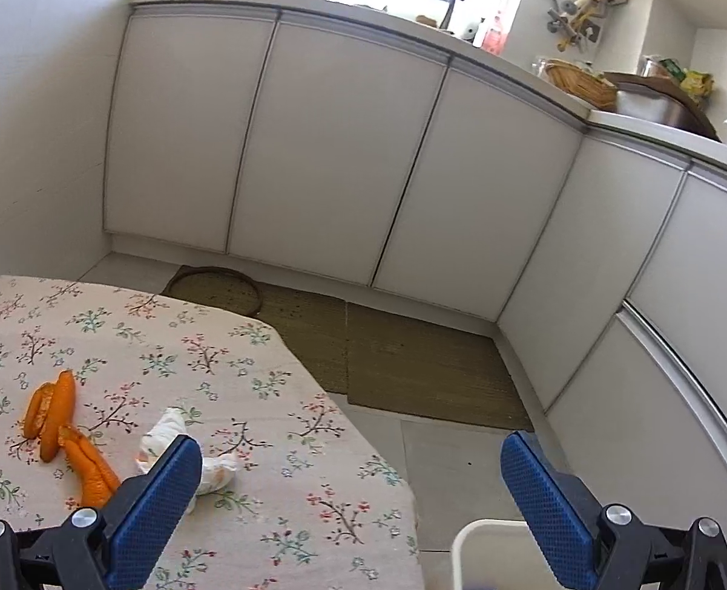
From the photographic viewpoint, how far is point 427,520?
21.43 inches

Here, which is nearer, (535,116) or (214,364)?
(214,364)

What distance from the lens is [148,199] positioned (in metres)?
0.852

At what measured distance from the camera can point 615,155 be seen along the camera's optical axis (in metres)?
0.679

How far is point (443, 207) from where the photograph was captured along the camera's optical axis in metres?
0.907

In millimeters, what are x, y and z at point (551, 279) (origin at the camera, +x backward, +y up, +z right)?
(-861, 49, 474)

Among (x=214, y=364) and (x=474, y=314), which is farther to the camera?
(x=474, y=314)

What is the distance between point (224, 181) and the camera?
0.850m

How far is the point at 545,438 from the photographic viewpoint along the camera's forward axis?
764 mm

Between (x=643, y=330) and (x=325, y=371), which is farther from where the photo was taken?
(x=325, y=371)

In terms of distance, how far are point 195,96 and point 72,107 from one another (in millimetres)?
301

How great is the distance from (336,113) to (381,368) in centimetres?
60.6

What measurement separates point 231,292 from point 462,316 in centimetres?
66.1

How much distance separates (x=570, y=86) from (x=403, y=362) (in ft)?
2.974

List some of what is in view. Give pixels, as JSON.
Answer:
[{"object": "trash bin", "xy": [459, 552]}]

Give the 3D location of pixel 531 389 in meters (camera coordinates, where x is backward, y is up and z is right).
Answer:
(-0.896, -0.241, 0.449)

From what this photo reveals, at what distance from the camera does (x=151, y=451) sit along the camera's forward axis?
0.228 meters

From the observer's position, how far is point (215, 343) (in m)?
0.384
